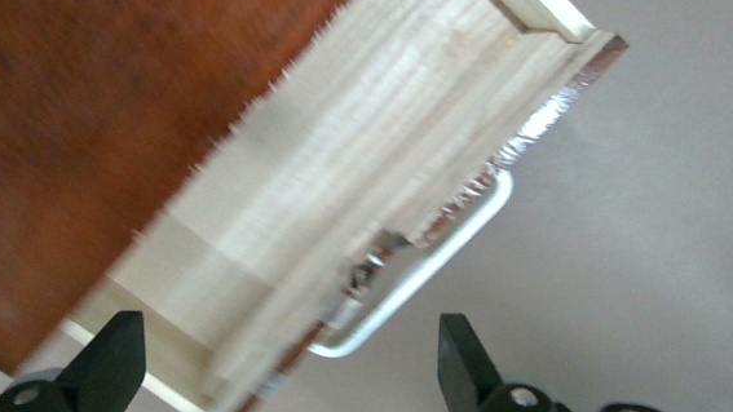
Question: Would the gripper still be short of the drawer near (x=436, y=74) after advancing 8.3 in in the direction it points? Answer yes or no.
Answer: no

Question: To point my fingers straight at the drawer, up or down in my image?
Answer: Camera frame says up.

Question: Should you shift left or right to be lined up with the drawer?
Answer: Should be right.

